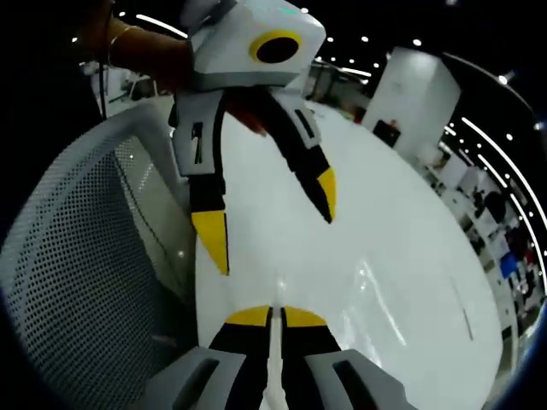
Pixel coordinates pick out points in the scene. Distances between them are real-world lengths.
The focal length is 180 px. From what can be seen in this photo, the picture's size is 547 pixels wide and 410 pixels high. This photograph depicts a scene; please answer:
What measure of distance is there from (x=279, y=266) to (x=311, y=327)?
144mm

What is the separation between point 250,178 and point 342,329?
0.29 metres

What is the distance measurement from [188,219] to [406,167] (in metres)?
1.21

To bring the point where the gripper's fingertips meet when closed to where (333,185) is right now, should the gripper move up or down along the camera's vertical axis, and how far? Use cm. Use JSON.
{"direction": "up", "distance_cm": 8.3}

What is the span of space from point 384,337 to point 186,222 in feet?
1.06

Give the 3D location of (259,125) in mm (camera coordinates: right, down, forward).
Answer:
(-14, -85, 152)

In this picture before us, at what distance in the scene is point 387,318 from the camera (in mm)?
196

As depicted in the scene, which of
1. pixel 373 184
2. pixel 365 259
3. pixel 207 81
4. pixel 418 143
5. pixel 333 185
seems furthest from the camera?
pixel 418 143

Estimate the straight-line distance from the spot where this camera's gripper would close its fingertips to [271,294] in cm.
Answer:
7.4

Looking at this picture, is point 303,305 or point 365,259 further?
point 365,259

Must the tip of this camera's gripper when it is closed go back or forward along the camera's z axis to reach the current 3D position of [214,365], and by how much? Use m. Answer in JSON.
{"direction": "back", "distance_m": 0.082}

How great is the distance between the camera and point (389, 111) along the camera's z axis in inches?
72.63

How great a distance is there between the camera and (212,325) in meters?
0.15

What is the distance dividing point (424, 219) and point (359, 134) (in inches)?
31.14

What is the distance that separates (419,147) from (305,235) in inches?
104.47

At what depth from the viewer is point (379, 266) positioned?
0.26 metres

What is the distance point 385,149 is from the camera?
1050mm

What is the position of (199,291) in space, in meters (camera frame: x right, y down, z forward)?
(-0.080, 0.081, 0.170)

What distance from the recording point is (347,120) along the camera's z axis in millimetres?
1365

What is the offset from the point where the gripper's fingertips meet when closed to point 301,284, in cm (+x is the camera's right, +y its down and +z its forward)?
(2.1, 2.9, 8.2)

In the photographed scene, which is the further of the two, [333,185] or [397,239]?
[397,239]

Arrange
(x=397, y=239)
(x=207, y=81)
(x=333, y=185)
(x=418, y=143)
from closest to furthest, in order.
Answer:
(x=207, y=81), (x=333, y=185), (x=397, y=239), (x=418, y=143)

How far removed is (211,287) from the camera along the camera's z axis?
0.586 ft

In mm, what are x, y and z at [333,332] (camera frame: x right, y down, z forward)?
(70, 137, 173)

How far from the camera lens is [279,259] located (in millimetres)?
229

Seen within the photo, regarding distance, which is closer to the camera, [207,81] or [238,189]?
[207,81]

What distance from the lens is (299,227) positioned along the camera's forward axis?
0.28m
